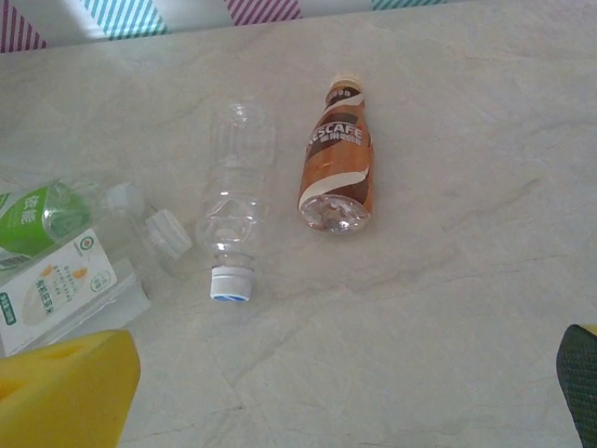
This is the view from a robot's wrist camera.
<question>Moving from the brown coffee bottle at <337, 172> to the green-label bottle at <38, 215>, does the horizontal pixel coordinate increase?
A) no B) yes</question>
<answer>A)</answer>
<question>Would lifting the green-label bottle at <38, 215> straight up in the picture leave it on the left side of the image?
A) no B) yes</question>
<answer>B)</answer>
